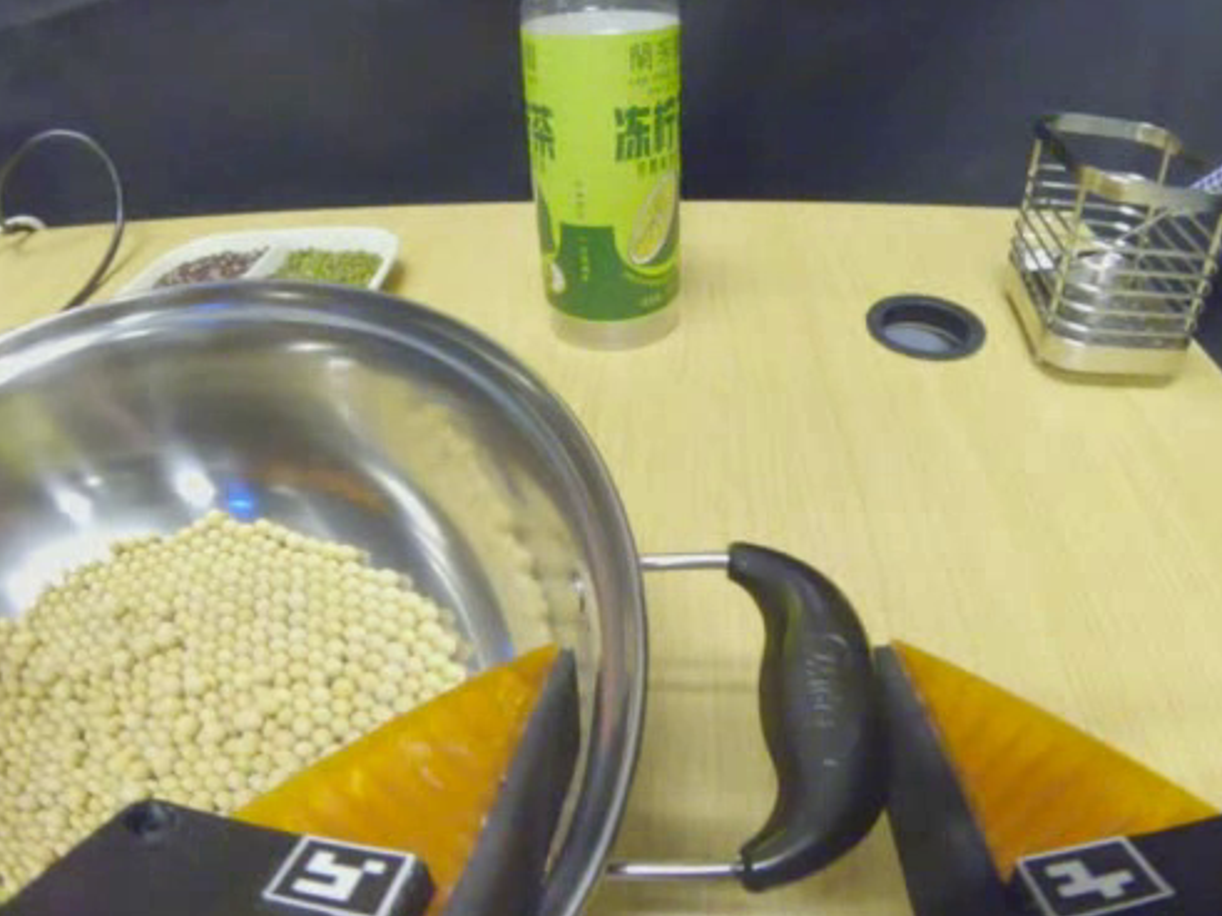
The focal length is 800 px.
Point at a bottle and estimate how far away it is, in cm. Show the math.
Pixel: (603, 123)
Opposite edges: (523, 103), (680, 103)
Apparent size = 680 - 523 = 157 px
Physical size: about 6.1 cm
Distance from the camera = focal length * physical size / apparent size = 800 * 6.1 / 157 = 31.1 cm
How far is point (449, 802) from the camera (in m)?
0.09
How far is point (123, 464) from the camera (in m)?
0.22
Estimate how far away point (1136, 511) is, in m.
0.25
